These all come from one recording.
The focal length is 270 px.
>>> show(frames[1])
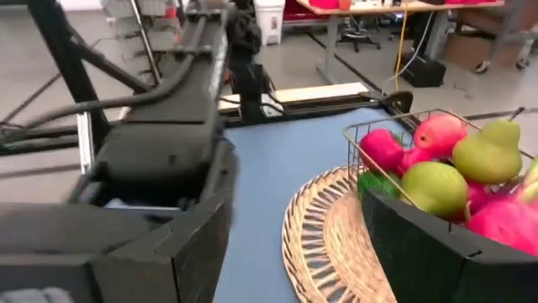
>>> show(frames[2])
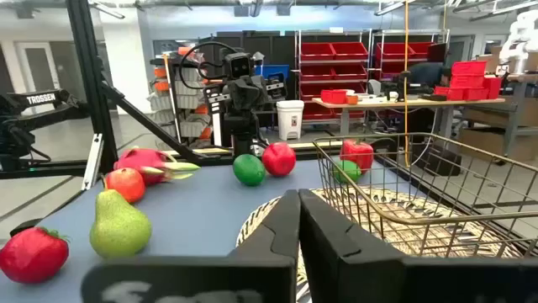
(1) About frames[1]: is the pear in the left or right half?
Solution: right
